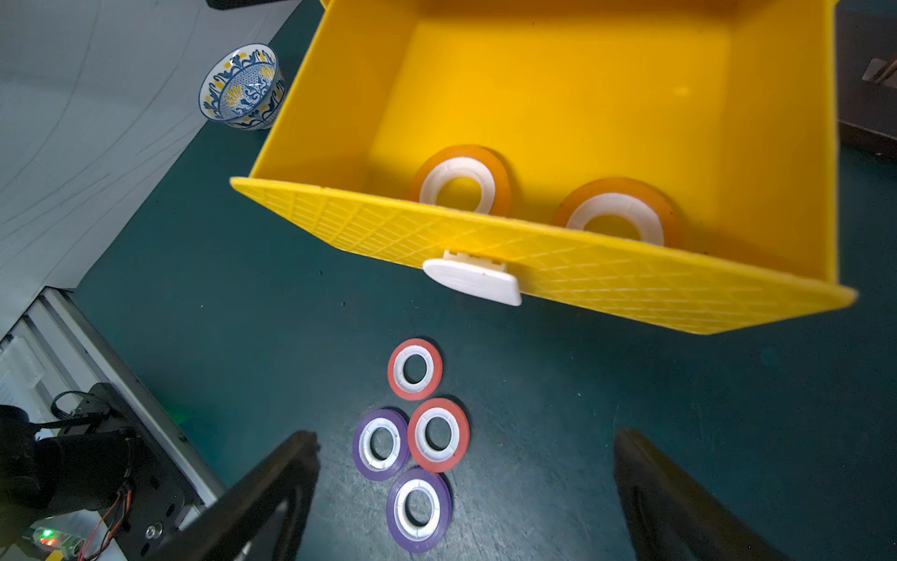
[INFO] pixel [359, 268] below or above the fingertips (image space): above
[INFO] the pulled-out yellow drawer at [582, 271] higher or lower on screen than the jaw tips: higher
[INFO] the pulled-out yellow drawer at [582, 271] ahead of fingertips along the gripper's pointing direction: 5.4 cm
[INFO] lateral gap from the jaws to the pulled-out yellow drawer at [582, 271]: 5.1 cm to the right
